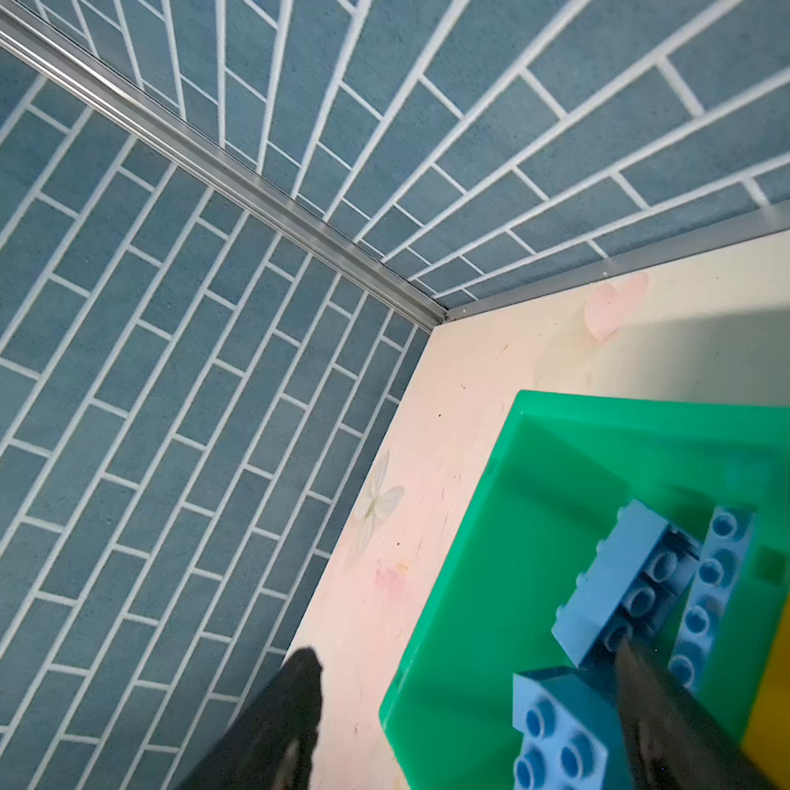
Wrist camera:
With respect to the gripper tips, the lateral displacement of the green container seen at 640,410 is 5.8 centimeters to the right.
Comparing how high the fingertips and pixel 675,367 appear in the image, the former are lower.
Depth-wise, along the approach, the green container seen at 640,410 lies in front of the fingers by 6.4 centimeters.
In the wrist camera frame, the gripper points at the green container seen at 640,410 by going up.
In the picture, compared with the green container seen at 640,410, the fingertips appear lower.
